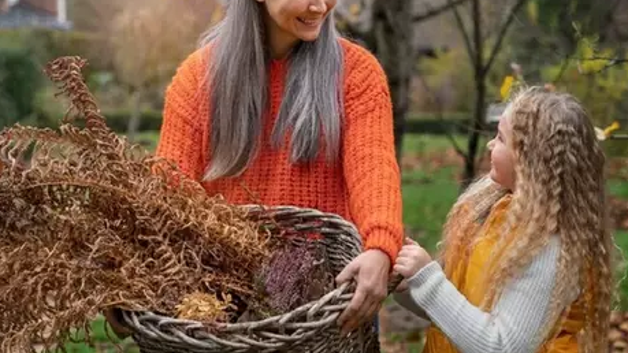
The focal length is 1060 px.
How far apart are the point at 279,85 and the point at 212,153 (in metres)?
0.25

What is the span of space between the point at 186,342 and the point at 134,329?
0.15 meters

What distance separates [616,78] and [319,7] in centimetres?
814

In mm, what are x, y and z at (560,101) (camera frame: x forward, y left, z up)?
(2443, -569, 172)

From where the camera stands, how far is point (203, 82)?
2816 mm

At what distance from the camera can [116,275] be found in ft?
7.25

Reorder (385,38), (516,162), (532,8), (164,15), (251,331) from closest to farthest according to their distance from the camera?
(251,331), (516,162), (385,38), (532,8), (164,15)

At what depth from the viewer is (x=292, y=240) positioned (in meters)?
2.54

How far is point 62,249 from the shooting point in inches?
88.9

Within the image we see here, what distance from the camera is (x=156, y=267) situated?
2.28 m

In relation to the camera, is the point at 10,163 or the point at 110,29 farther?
the point at 110,29

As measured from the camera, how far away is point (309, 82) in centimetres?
272

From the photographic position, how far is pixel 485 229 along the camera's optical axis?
8.18ft

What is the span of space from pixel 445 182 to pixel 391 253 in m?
12.1

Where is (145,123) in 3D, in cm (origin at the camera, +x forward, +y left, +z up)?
(2402, 378, 118)

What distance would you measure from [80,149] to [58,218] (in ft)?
0.56

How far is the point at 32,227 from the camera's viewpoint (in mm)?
2351

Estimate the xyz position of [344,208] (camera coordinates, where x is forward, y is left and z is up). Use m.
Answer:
(2.78, -0.08, -0.08)

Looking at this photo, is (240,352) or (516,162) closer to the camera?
(240,352)

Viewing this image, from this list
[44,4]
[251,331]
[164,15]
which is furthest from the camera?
[44,4]

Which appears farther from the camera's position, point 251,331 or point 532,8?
point 532,8

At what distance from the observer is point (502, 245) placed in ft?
7.74

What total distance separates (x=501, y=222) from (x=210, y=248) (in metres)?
0.68
